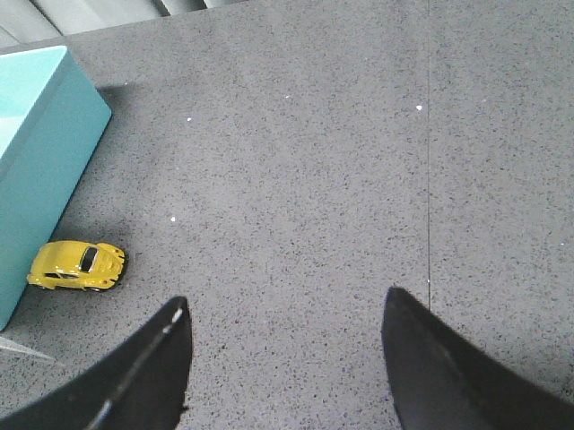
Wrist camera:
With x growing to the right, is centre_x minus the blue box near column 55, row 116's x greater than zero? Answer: yes
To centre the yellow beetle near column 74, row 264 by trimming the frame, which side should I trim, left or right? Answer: right
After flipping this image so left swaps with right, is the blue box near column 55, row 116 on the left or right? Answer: right
